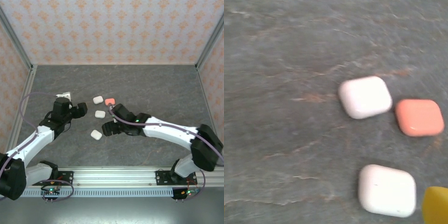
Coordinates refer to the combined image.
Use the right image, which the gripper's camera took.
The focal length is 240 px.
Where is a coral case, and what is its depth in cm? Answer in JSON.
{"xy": [419, 116], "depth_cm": 27.3}
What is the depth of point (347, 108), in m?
0.255
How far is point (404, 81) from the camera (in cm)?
31.7
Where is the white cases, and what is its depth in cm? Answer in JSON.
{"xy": [365, 97], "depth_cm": 25.7}
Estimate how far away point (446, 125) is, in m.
0.311
